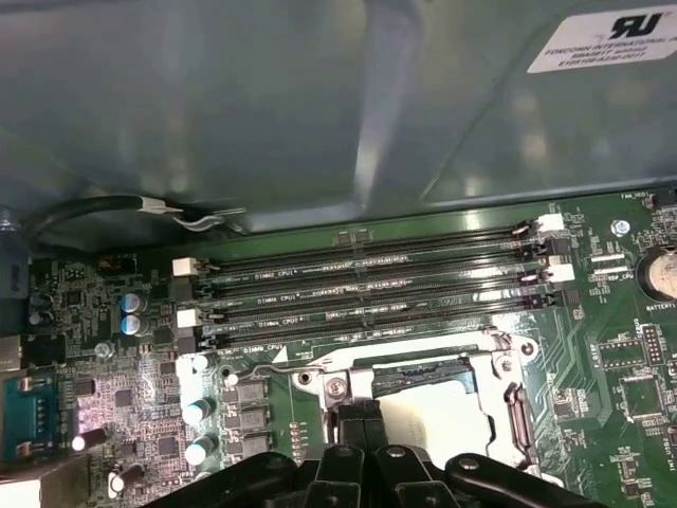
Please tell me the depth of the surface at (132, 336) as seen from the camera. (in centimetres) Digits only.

17.5

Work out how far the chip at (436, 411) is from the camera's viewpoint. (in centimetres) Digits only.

16.4

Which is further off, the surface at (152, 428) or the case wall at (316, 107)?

surface at (152, 428)

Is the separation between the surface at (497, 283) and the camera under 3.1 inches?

No.

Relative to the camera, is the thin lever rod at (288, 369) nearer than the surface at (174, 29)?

No.

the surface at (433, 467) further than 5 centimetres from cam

Yes.

